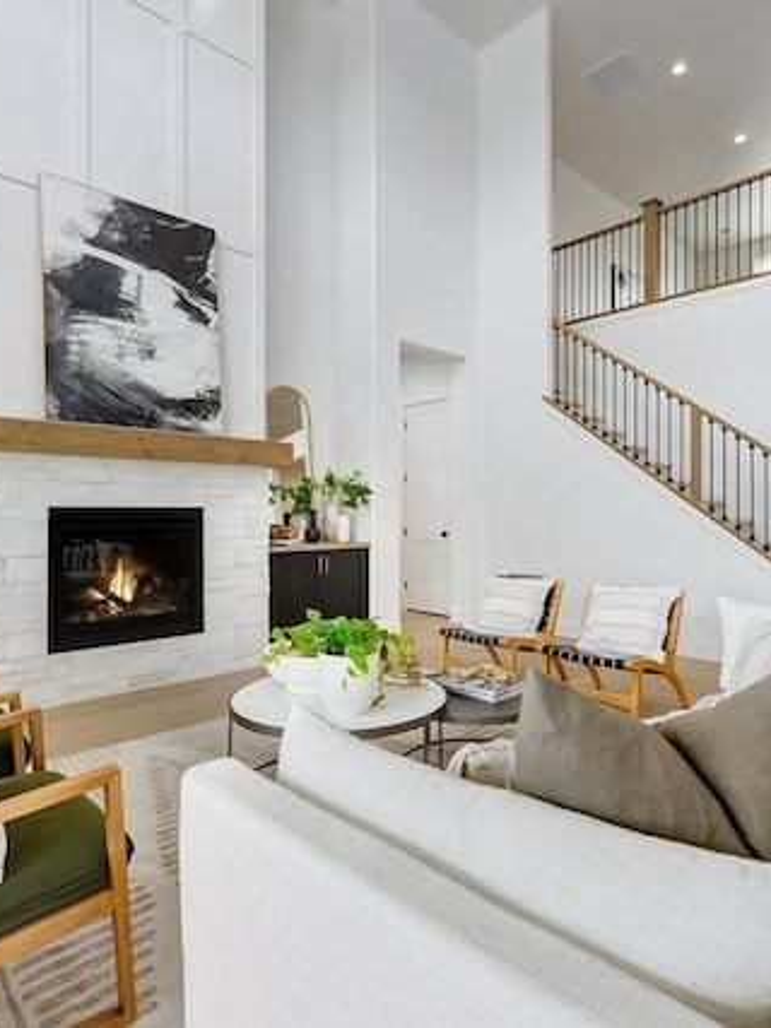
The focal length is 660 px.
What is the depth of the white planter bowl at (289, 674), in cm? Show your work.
Edges: (265, 667), (319, 667)
Actual size ≈ 19.2 cm
Size in pixels = 319 − 265 = 54 px
Depth = focal length × actual size ÷ size in pixels = 660 × 19.2 ÷ 54 = 234.7 cm
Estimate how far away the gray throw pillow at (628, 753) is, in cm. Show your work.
Edges: (511, 769), (749, 848)
Actual size ≈ 32.0 cm
Size in pixels = √((749 − 511)² + (848 − 769)²) = 251 px
Depth = focal length × actual size ÷ size in pixels = 660 × 32.0 ÷ 251 = 84.1 cm
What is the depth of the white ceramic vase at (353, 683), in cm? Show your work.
Edges: (345, 656), (345, 721)
Actual size ≈ 21.9 cm
Size in pixels = 721 − 656 = 65 px
Depth = focal length × actual size ÷ size in pixels = 660 × 21.9 ÷ 65 = 222.4 cm
